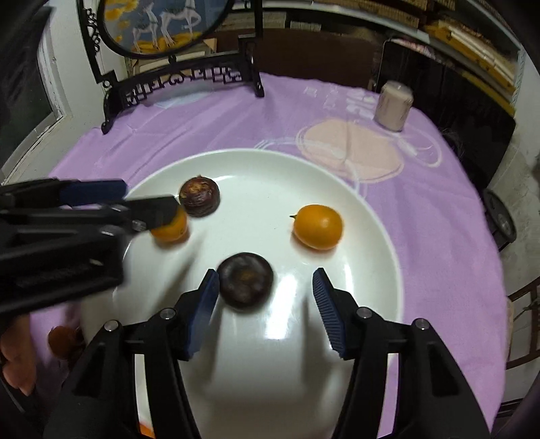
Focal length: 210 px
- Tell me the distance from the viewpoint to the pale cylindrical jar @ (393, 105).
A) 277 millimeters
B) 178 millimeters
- A)
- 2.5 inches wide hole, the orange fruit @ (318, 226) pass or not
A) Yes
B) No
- A)
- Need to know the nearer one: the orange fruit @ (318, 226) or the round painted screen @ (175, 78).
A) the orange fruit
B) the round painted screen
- A)
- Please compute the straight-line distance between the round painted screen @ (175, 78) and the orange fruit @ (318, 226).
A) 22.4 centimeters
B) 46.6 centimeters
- B)
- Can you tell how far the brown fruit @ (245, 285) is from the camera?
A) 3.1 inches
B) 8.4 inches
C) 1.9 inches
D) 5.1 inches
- D)
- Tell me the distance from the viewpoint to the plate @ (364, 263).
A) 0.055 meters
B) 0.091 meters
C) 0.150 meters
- C)
